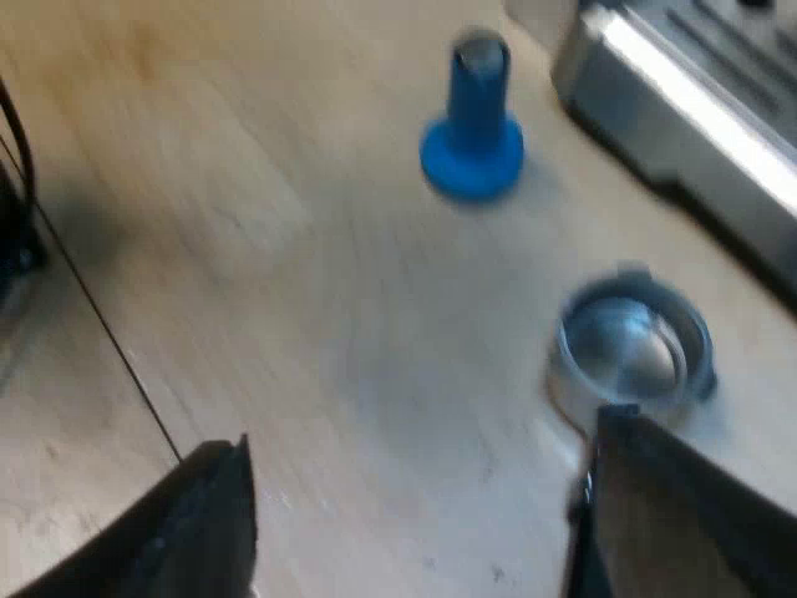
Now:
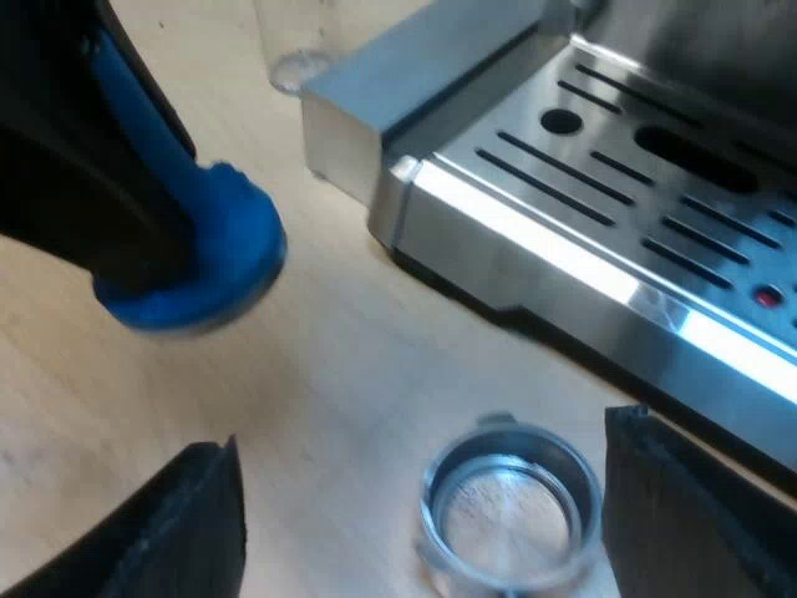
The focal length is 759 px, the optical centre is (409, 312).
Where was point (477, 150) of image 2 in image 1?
[668, 11]
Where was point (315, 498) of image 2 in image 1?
[464, 307]
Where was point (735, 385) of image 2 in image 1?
out of view
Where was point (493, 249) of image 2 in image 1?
[665, 114]
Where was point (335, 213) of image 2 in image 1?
[519, 57]
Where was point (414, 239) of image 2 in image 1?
[589, 92]
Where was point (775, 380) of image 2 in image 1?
out of view
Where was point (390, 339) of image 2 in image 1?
[549, 184]
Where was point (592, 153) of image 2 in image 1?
[777, 32]
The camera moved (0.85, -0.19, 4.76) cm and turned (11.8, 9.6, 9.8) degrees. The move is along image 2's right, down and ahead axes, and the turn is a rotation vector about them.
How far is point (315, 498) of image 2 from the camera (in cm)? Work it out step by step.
In image 1: (464, 307)
Lens distortion: small
Corrected for the turn = (464, 307) rotated by (-11.8, -9.6, -9.8) degrees = (348, 467)
Parallax in x = 348 - 315 = 33 px
Pixels from centre = 348 - 409 = -61 px
Depth = (focal length * move right - pixels from centre * move ahead) / parallax = (759 * 0.85 - (-61) * 4.76) / 33 = (645.15 - (-290.36)) / 33 = 935.51 / 33 = 28.3 cm
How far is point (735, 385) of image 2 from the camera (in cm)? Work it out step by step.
In image 1: out of view, so can't triangulate
Depth ~ 26.8 cm
